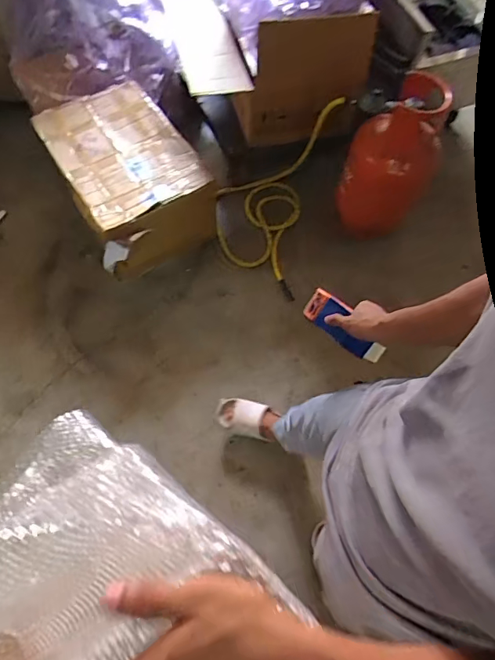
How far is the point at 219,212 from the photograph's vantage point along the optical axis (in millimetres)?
1788

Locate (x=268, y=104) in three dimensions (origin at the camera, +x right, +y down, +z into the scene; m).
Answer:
(0.071, -0.776, 1.583)

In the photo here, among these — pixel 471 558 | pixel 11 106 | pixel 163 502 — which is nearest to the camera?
pixel 471 558

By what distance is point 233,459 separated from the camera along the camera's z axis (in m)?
1.435

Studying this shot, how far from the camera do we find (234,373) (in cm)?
155.2

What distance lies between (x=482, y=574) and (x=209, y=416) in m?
1.250

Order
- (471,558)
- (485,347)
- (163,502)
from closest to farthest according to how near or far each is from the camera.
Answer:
(471,558)
(485,347)
(163,502)

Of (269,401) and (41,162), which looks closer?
(269,401)

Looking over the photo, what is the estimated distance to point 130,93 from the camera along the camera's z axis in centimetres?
169.1

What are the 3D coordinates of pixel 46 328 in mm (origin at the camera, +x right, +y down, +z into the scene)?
(-671, -4, 1535)

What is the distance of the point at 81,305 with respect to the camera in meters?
1.597

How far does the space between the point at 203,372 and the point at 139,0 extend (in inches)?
57.98

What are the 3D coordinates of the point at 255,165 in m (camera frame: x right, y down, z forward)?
(0.034, -0.674, 1.879)

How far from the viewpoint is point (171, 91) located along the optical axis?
1844mm

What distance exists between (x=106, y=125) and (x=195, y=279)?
624 mm

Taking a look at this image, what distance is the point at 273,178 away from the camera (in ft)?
5.987

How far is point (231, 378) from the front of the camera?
1545 mm

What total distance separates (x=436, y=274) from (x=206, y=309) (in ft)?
2.867

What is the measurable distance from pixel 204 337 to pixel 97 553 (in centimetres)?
118.3

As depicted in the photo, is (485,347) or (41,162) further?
(41,162)

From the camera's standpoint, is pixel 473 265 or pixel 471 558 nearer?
pixel 471 558

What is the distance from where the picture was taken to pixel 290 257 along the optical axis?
1746 mm

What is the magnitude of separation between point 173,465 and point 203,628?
46.02 inches
